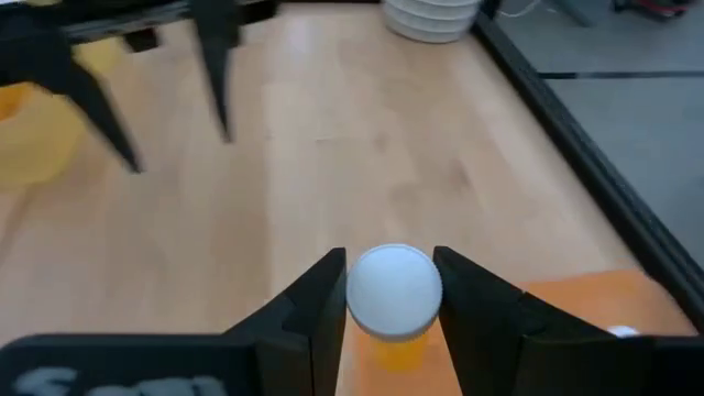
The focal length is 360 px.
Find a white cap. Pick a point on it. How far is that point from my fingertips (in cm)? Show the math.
Where the fingertips would meet: at (388, 260), depth ~ 10.9 cm
White cap: at (394, 284), depth ~ 9.5 cm
Forward = object depth - fingertip depth = 9.5 - 10.9 = -1.4 cm
Right of the fingertips ~ 0.0 cm
Down from the fingertips ~ 0.4 cm
Distance = sqrt(forward**2 + right**2 + down**2) = sqrt((-1.4)**2 + 0.0**2 + 0.4**2) = 1.5 cm
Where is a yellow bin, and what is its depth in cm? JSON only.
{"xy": [42, 121], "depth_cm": 27.5}
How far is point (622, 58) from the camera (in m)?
2.245
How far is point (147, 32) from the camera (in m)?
0.209
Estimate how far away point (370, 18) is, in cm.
52.7
